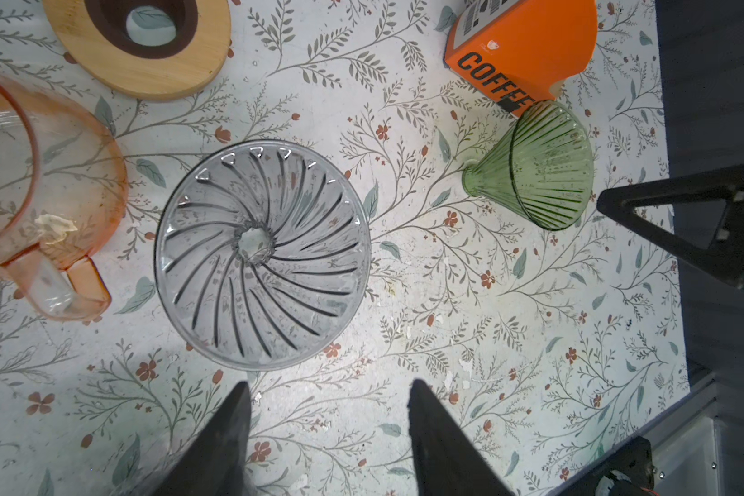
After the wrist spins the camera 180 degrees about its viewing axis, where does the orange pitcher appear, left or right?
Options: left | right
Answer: right
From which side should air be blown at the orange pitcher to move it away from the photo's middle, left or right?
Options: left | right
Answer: right
